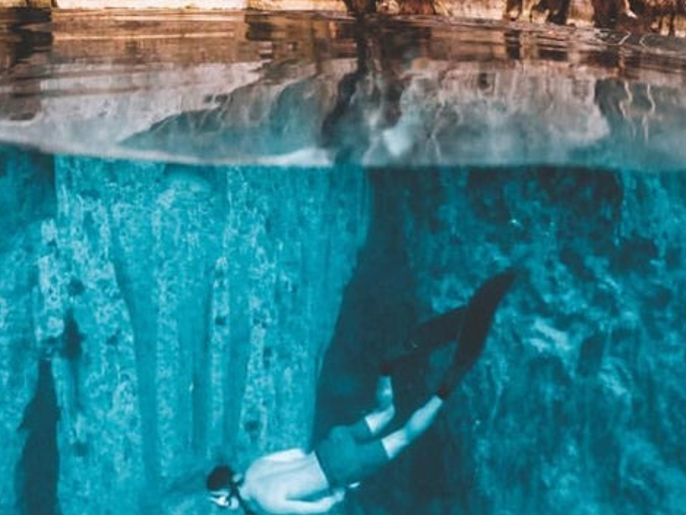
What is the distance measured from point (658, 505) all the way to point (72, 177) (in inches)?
87.0

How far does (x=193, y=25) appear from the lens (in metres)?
4.18

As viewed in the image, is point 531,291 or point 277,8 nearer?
point 531,291

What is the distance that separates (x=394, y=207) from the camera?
3.29 metres

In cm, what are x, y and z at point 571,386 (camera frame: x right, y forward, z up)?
(76, 337, -43)

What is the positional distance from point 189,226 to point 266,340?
1.52 feet

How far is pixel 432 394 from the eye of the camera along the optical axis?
316 cm

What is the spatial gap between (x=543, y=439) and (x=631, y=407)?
0.30 meters

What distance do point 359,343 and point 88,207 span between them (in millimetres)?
997

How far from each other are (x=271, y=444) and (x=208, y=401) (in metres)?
0.28

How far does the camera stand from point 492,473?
3.33m

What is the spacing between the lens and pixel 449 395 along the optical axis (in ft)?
10.4

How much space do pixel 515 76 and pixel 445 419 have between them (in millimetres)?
1337

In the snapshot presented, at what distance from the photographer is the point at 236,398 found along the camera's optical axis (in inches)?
125

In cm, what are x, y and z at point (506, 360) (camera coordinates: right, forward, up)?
(53, 324, -33)

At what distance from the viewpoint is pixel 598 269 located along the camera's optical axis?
3230 millimetres

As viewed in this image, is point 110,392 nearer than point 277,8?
Yes

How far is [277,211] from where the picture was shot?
124 inches

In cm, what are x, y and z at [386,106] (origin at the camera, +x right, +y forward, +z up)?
(15, 343, 53)

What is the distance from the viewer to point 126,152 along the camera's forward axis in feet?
10.3

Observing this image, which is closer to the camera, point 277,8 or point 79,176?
point 79,176
